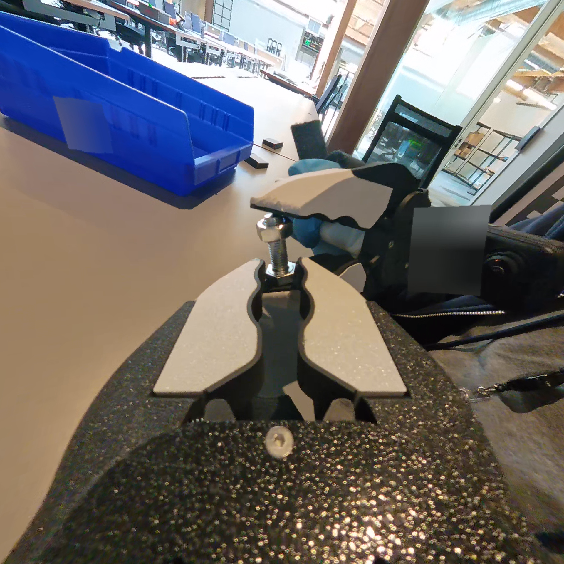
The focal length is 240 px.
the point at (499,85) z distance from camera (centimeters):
217.2
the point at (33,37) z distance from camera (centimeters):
31.8
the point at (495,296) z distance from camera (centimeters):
14.5
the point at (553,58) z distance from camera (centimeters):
369.9
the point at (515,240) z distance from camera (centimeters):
13.5
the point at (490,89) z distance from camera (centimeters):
219.8
